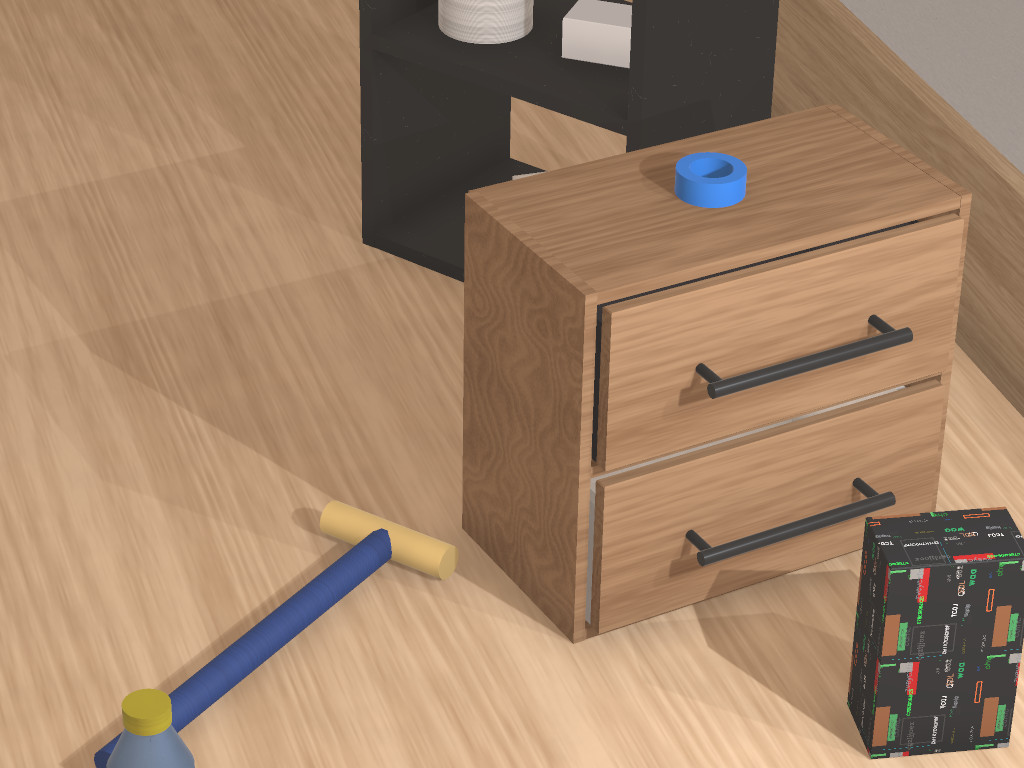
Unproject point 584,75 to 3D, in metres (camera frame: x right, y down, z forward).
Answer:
(0.062, -0.262, 2.338)

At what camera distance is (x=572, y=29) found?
2.351m

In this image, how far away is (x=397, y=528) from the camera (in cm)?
207.6

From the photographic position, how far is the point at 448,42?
2392mm

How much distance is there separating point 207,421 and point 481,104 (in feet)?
1.606

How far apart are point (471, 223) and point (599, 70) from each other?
413mm

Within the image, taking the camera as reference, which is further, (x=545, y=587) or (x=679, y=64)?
(x=679, y=64)

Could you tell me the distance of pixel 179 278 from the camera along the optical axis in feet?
8.065

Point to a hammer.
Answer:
(308, 604)

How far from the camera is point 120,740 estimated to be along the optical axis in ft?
5.535

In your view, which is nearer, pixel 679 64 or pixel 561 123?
pixel 679 64

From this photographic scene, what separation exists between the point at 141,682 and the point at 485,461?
306 mm

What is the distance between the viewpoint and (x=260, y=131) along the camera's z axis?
2.717 m

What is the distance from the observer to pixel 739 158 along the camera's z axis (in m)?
2.032

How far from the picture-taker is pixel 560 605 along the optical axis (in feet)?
6.570

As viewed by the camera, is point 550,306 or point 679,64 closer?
point 550,306

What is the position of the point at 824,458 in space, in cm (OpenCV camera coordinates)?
(23.0, 5.5, 202.4)

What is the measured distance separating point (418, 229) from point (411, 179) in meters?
0.048
